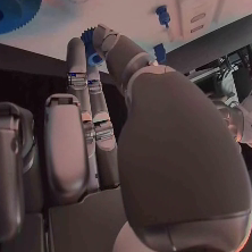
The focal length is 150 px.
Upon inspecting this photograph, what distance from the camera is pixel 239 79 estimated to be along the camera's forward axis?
1.17 metres

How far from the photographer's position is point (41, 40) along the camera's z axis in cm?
13.3

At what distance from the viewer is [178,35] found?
0.789 ft

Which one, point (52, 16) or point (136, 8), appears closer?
point (52, 16)

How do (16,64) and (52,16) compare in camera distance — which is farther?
(16,64)

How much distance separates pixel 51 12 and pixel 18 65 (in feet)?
0.32

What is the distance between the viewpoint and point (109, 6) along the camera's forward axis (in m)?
0.13

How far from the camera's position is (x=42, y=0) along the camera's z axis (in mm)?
91

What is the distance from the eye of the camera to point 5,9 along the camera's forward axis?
61 mm

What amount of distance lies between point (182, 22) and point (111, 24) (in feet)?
0.34

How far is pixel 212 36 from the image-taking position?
29.7cm

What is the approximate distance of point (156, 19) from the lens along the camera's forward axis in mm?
175

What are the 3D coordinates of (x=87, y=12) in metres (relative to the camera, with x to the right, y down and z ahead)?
(-0.036, -0.084, 0.125)

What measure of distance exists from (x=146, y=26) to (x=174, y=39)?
3.50 inches

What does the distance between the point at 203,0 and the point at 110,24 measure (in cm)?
11.7

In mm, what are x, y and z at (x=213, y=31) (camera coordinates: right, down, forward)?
(188, -155, 265)

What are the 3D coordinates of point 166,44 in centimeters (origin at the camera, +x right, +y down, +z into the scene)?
(7.6, -12.0, 26.3)

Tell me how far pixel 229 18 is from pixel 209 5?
0.357 feet

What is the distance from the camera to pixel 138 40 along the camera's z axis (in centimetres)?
21.5

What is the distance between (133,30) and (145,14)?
2.9 centimetres
